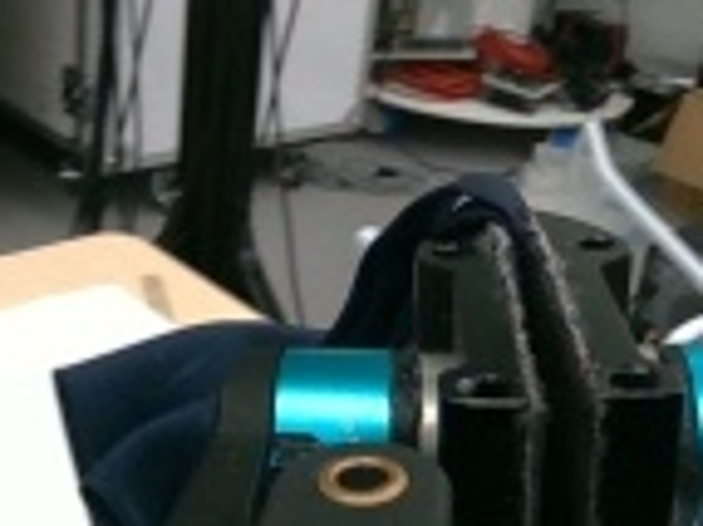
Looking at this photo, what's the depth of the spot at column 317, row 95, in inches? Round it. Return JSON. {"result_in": 105}
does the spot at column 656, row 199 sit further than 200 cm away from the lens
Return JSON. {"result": true}
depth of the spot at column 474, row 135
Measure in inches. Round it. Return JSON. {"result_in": 121}
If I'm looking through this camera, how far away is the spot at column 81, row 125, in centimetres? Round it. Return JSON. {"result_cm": 230}
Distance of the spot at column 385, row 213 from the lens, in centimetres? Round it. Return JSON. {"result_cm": 247}
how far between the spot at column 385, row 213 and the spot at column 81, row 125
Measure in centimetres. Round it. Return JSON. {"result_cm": 70}
